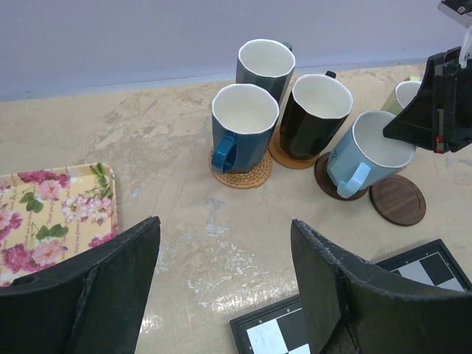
Operator: I need the length of the black cup at [320, 102]. Answer in a sentence.
Robot: I'd put the black cup at [320, 102] at 12 cm.
Operator: Give me a length estimate for the dark blue cup at [245, 110]. Answer in a sentence.
Robot: My estimate is 12 cm.
Operator: how wide the dark blue cup at [245, 110] is? Tell me briefly.
Robot: Around 7 cm, I'd say.
Operator: how wide the black cup at [320, 102] is? Tell me briefly.
Robot: roughly 8 cm
Operator: What is the depth value of the light blue cup at [364, 158]? Tell me briefly.
Robot: Estimated at 34 cm.
Operator: Can you tell how far the dark brown coaster at [397, 199] is from the camera? Tell me briefly.
Robot: About 45 cm.
